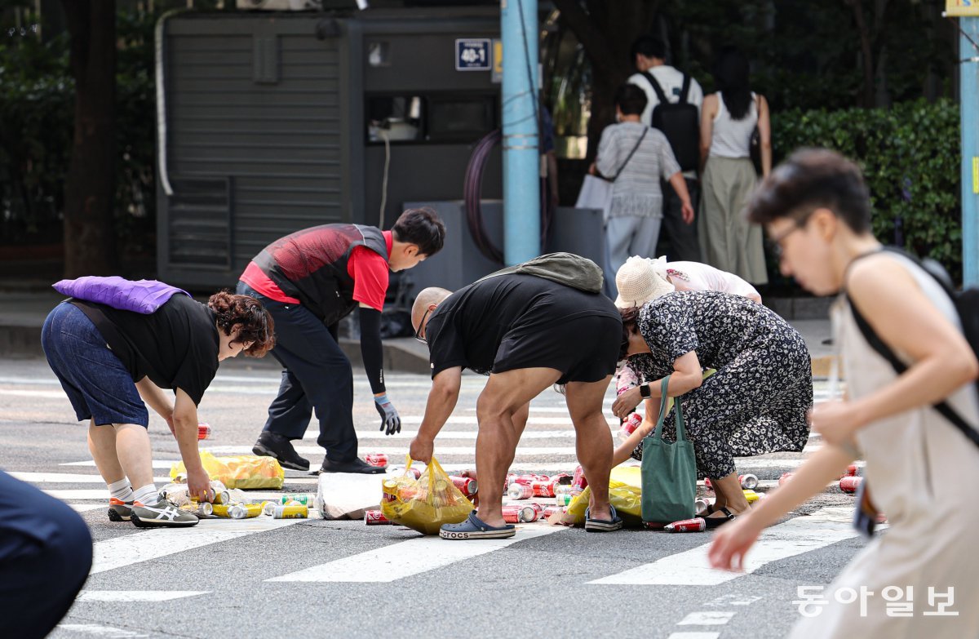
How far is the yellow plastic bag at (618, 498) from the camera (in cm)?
1381.4
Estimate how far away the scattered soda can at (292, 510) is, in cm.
1437.1
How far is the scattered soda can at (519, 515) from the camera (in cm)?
1406.6
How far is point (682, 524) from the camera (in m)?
13.37
